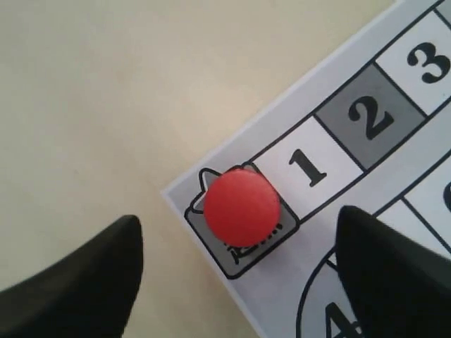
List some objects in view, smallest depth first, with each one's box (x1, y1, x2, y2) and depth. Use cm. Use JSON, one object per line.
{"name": "red round token", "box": [204, 169, 280, 247], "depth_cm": 14.9}
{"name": "white paper game board", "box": [164, 0, 451, 338], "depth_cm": 20.2}

